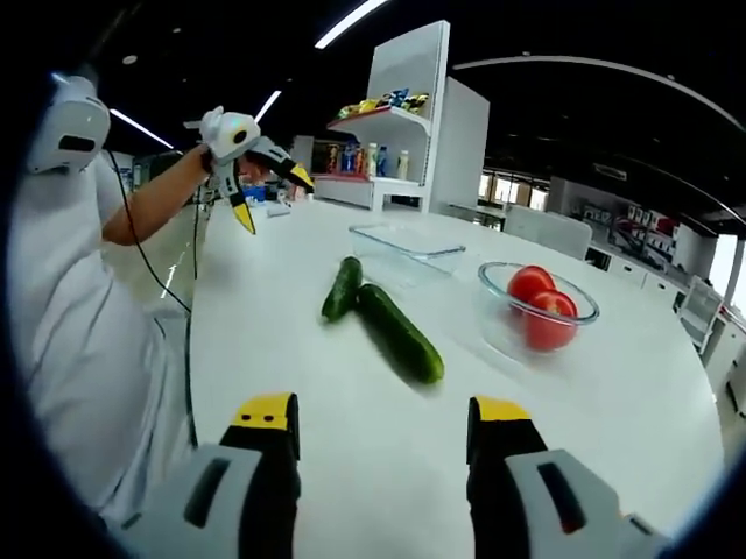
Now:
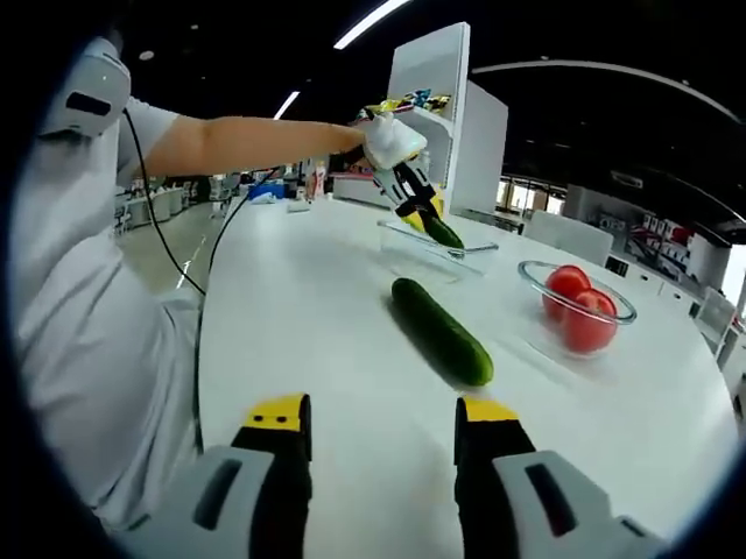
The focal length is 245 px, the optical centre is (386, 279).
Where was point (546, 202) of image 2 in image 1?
[529, 194]
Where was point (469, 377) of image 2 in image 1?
[422, 377]
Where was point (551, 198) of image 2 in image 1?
[535, 190]
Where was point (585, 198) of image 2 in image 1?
[568, 190]
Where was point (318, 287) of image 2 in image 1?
[293, 294]
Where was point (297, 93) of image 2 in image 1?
[279, 92]
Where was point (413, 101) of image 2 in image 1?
[390, 101]
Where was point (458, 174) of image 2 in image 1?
[437, 171]
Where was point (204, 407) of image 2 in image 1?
[196, 406]
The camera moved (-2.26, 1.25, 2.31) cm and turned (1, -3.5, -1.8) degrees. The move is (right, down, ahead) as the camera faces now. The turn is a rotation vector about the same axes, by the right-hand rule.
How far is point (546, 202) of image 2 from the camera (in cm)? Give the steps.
Match in image 1: (529, 194)
Lens distortion: too large to triangulate
Estimated depth ≈ 464.7 cm
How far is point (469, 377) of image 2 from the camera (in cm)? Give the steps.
Match in image 1: (422, 377)
Lens distortion: too large to triangulate
Estimated depth ≈ 16.0 cm
